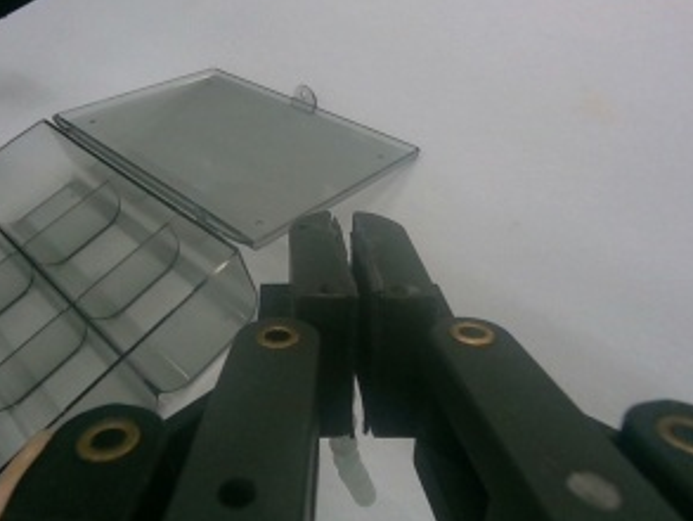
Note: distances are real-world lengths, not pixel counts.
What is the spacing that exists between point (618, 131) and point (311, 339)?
0.267 metres

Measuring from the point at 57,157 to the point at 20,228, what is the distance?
0.161 feet

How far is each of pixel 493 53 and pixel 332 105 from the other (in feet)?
0.362

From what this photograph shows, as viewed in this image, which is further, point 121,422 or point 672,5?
point 672,5

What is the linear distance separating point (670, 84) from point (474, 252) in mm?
160

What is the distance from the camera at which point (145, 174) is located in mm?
250

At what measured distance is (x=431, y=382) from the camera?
0.075 metres

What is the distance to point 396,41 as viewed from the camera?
0.367m

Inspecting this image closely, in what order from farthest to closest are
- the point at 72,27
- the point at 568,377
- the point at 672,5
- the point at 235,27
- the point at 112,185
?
1. the point at 72,27
2. the point at 235,27
3. the point at 672,5
4. the point at 112,185
5. the point at 568,377

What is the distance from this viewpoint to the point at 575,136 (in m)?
0.285

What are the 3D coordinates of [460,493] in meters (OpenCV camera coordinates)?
(0.015, 0.031, 0.069)

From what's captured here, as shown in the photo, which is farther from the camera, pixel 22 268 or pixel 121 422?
pixel 22 268

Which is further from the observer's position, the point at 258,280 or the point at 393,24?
the point at 393,24

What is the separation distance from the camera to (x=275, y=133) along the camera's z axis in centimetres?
32.1

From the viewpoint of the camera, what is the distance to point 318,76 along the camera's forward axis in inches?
13.96

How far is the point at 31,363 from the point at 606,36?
14.92 inches

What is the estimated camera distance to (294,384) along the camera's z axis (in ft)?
0.210

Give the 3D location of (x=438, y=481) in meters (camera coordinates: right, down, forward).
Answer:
(0.013, 0.032, 0.075)

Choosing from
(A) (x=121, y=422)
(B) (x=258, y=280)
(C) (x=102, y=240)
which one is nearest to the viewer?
(A) (x=121, y=422)

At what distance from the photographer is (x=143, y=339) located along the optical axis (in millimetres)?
185

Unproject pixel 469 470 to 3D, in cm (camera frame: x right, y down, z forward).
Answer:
(1.5, 2.6, 6.6)

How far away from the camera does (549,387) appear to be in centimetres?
6.5

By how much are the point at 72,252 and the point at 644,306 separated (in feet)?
0.927
